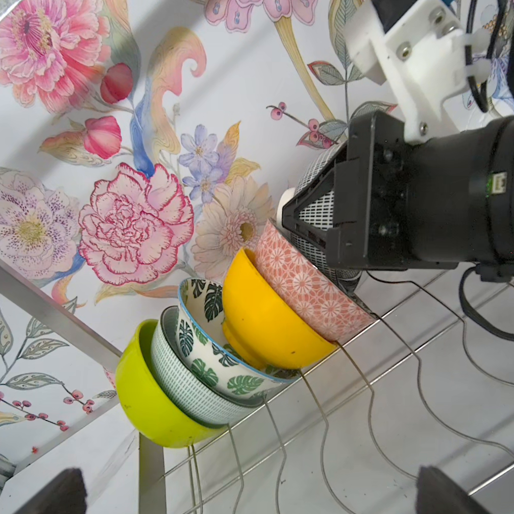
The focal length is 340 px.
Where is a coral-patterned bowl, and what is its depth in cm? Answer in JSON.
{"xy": [312, 295], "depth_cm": 23.5}
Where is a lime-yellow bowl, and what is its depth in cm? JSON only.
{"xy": [155, 414], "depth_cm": 25.5}
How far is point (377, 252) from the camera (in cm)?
16.1
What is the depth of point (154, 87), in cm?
36.2
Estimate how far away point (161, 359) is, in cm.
25.9
